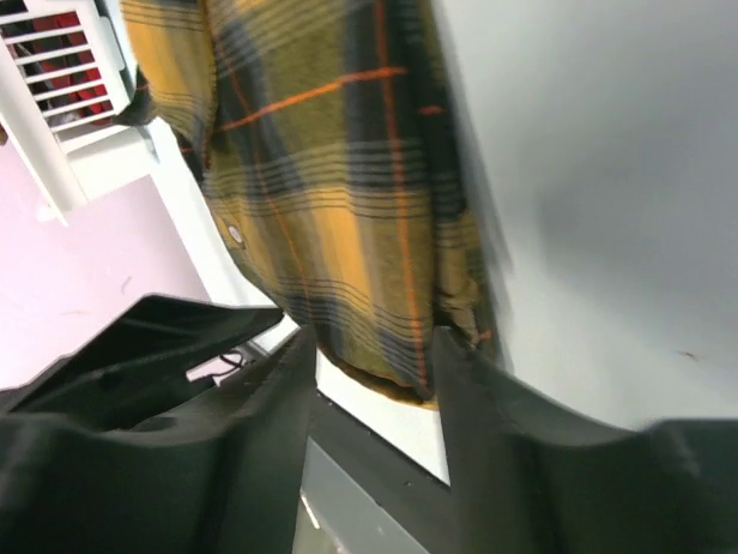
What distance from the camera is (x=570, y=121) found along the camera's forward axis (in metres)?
0.14

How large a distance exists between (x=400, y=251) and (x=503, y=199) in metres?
0.04

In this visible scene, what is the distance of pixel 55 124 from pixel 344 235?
1.634 feet

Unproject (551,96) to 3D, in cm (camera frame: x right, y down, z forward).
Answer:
(5.5, -5.5, 13.9)

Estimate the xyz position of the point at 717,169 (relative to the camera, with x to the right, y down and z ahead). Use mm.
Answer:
(85, -26, 111)

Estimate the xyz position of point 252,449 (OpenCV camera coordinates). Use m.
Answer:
(-0.016, 0.024, 0.066)

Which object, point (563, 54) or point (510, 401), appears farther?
point (563, 54)

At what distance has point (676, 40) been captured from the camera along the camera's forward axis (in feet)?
0.35

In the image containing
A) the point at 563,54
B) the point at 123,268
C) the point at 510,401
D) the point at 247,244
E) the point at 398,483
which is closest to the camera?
the point at 510,401

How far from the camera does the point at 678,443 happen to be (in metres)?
0.03

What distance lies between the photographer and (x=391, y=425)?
15.19 inches

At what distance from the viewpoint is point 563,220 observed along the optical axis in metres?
0.15

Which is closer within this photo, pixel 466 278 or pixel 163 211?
pixel 466 278

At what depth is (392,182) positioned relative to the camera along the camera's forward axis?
0.17 metres

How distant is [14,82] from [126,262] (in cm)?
39.9

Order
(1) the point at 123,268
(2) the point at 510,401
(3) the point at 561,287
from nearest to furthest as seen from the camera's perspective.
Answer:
(2) the point at 510,401, (3) the point at 561,287, (1) the point at 123,268

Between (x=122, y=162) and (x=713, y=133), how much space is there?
66.7cm

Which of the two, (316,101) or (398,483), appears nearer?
(316,101)

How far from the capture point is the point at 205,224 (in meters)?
0.63

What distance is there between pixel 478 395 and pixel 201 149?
0.23 m

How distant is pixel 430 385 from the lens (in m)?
0.19

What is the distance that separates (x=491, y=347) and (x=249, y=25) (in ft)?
0.56

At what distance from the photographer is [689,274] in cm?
12.8
